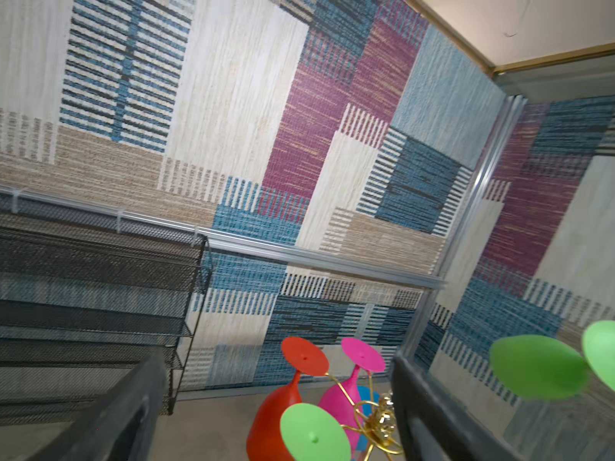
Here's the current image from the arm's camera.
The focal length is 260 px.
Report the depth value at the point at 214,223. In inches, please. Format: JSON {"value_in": 21.2}
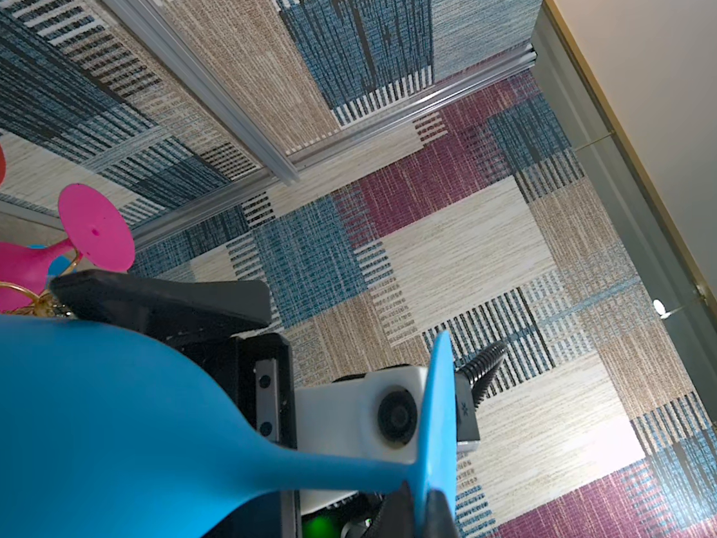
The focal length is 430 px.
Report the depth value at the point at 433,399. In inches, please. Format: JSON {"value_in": 4.2}
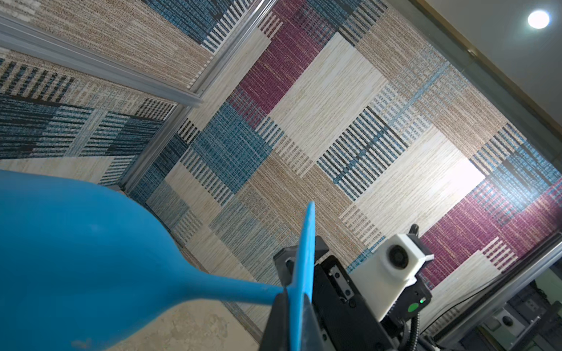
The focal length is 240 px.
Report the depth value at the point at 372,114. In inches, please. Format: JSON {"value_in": 26.8}
